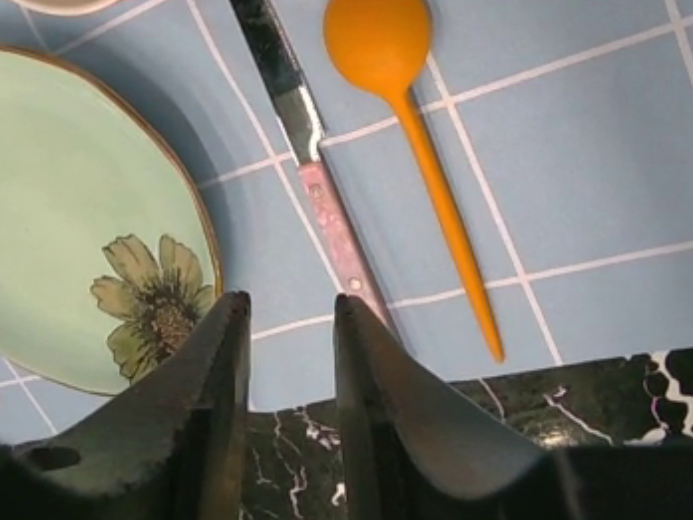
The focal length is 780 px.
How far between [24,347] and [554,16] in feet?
1.089

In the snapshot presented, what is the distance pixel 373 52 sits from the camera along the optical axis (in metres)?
0.282

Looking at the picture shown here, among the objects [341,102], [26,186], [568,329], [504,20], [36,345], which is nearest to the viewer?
[504,20]

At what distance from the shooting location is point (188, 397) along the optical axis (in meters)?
0.095

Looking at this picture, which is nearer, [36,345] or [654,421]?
[654,421]

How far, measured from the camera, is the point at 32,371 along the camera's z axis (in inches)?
17.13

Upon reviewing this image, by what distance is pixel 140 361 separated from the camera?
41.0 cm

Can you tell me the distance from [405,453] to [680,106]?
234 millimetres

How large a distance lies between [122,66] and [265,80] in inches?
2.75

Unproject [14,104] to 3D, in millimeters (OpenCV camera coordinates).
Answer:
(-157, -73, 355)

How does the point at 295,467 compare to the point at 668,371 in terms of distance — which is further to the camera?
the point at 295,467

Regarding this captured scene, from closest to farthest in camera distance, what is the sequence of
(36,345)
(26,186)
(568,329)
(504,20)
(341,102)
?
(504,20), (341,102), (568,329), (26,186), (36,345)

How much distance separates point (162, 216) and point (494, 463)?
0.999ft

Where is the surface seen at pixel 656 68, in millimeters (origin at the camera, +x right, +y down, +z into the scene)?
(106, -66, 268)

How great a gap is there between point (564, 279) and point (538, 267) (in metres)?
0.011

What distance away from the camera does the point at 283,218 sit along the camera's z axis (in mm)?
352

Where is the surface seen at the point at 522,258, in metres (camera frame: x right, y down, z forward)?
(0.071, -0.001, 0.324)

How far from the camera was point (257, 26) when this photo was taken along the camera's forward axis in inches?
12.04

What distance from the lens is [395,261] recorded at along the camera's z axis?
34.5cm

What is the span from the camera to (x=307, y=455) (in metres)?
0.434

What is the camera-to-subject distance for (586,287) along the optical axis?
0.323 m

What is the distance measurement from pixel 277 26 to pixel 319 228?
0.092 metres

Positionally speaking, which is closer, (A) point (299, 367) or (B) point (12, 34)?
(B) point (12, 34)
